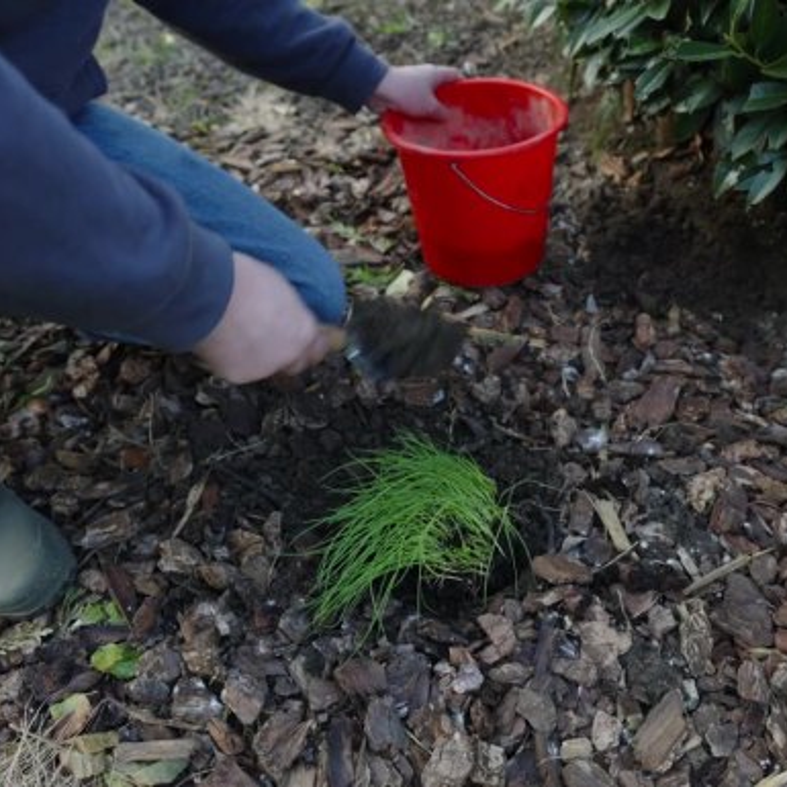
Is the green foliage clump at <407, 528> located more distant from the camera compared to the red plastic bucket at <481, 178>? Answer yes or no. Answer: no
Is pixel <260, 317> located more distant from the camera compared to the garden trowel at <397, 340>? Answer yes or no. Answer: no
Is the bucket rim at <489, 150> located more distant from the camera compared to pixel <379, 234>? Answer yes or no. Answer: no
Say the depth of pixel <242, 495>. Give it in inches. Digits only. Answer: 68
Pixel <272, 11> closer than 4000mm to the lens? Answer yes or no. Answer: yes
